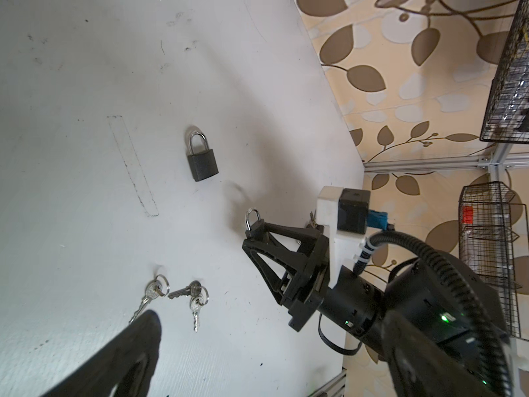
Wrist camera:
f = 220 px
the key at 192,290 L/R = Left.
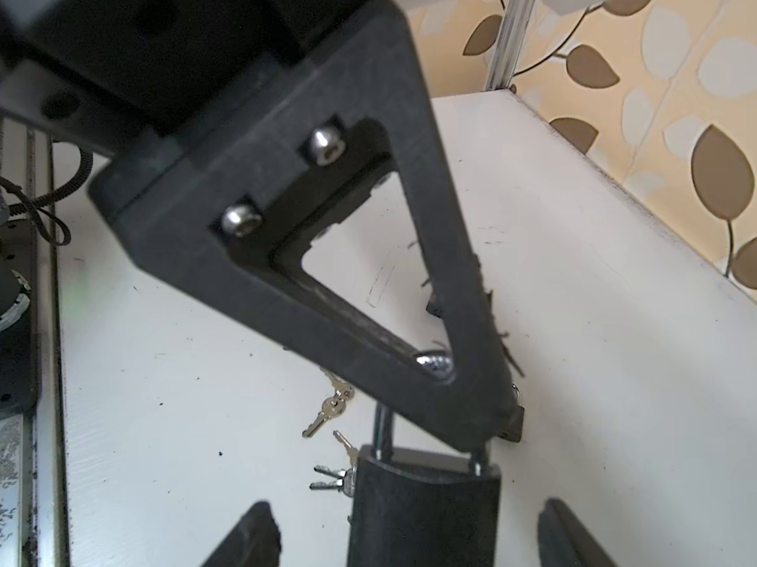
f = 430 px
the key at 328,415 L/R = Left.
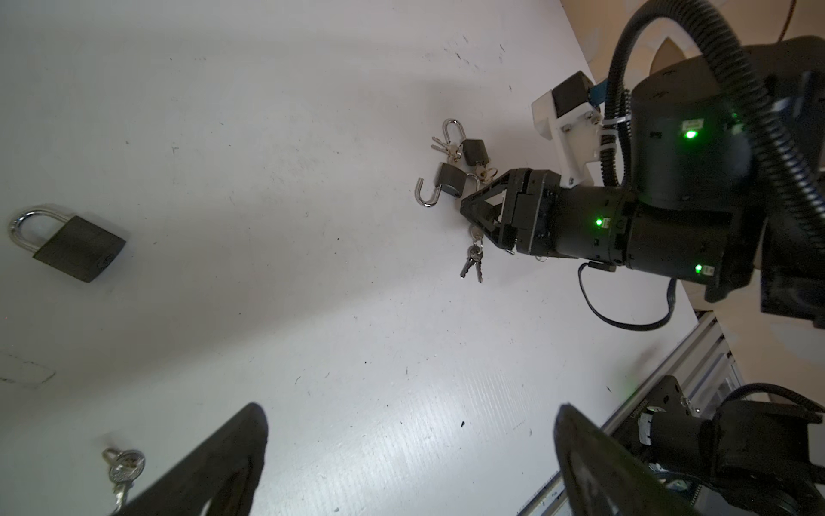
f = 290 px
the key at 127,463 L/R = Left.
